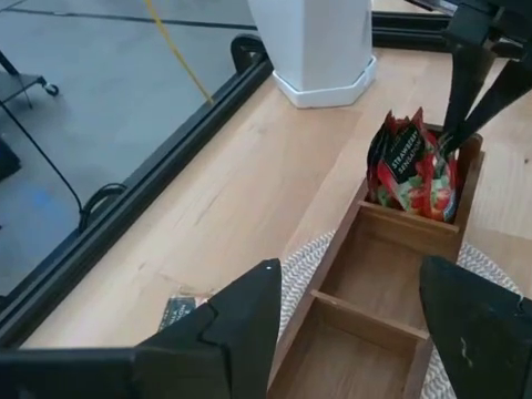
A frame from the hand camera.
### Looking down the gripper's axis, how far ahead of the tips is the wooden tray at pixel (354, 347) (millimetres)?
96

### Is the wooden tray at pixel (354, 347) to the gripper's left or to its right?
right

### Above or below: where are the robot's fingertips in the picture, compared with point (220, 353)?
above

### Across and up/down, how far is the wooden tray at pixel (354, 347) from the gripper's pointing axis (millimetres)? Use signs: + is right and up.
16, -117

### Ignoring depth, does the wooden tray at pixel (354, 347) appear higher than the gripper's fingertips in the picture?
no

